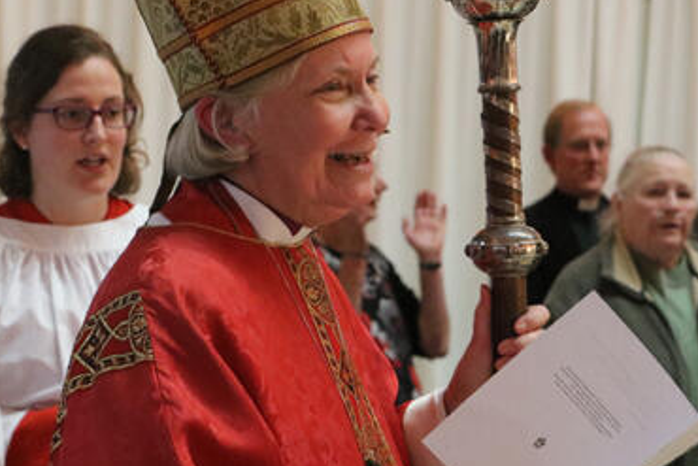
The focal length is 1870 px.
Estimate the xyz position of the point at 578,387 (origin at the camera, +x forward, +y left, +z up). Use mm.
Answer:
(2101, -257, -173)

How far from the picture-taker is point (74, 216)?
3.35 m

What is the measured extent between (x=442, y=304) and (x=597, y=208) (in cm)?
63

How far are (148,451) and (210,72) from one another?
516mm

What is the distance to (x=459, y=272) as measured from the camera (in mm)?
7863

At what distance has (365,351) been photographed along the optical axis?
8.46ft

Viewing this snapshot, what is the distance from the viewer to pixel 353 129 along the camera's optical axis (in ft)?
7.56

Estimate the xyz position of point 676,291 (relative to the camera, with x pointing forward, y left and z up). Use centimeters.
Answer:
(485, -85, -15)

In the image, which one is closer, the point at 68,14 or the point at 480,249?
the point at 480,249

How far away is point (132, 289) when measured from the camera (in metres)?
2.22

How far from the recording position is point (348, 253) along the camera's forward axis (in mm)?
5329

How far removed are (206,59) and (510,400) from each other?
1.97ft

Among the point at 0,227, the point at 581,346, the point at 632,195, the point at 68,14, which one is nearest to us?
the point at 581,346

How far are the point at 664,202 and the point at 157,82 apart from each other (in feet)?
11.6

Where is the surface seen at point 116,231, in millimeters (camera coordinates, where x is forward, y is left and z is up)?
(3390, 424, 3)

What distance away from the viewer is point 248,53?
2.33 m

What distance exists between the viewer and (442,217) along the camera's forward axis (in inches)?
231

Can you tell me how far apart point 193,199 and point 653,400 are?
662mm

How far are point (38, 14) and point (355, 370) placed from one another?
220 inches

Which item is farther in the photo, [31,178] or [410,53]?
[410,53]

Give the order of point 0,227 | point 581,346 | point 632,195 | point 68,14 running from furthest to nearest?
point 68,14 > point 632,195 > point 0,227 > point 581,346

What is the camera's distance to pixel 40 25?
7702 millimetres
